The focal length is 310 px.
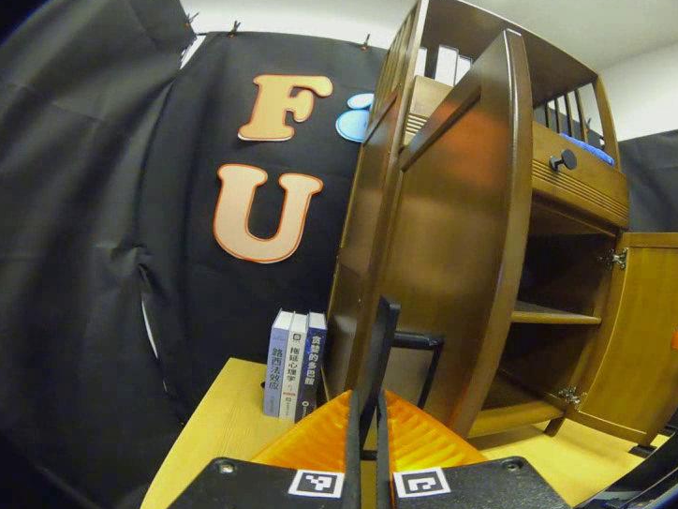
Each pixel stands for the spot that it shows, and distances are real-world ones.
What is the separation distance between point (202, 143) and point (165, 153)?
0.14 meters

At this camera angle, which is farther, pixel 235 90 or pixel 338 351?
pixel 235 90

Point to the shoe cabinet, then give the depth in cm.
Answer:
(568, 185), 40.2 cm

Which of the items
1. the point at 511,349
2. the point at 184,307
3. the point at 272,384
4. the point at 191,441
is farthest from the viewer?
the point at 184,307

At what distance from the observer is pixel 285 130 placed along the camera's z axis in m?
0.87

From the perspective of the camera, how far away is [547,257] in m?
0.68

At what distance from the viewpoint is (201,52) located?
0.82 meters

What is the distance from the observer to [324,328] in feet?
1.79

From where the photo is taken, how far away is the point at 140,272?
0.81 m

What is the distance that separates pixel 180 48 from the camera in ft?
2.46

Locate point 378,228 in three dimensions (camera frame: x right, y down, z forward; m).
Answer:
(0.050, -0.037, 0.374)

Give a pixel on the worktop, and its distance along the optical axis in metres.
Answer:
(212, 438), 0.410 metres

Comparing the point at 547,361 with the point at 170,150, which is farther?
the point at 170,150

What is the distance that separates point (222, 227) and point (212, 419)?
2.047 ft

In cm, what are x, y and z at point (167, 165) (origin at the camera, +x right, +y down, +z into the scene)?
(-57.0, -32.0, 82.8)

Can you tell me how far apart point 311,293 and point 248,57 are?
992 millimetres

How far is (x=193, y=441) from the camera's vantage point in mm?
378

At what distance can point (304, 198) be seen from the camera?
874 mm

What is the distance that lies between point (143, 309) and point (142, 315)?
0.079 feet
